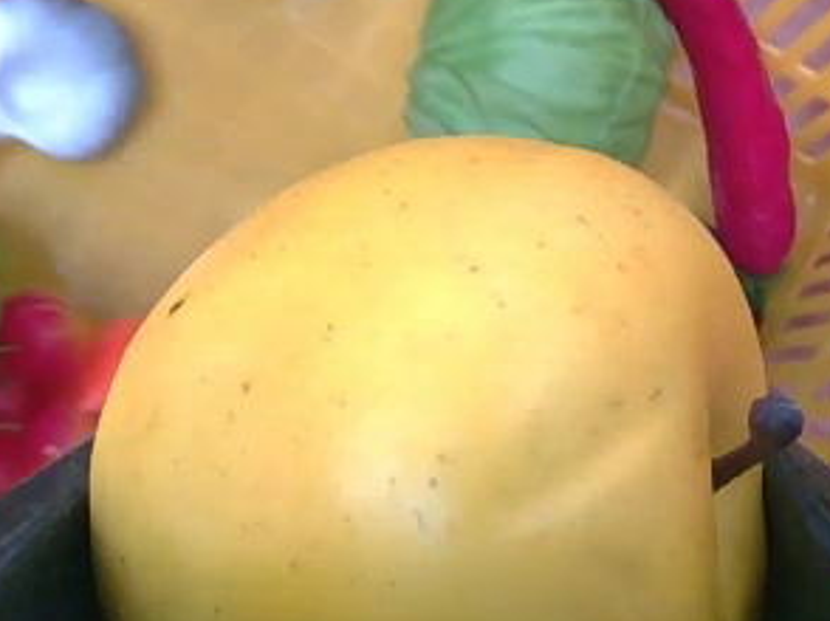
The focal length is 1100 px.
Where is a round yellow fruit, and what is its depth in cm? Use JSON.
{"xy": [396, 376], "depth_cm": 9.9}
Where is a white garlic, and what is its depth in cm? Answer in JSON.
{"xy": [29, 80], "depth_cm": 38.3}
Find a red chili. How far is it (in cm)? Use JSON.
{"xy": [712, 66], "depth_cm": 36.6}
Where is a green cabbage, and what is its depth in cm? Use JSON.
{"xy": [537, 38], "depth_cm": 33.0}
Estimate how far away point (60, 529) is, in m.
0.108
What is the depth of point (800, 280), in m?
0.419
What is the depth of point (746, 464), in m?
0.119
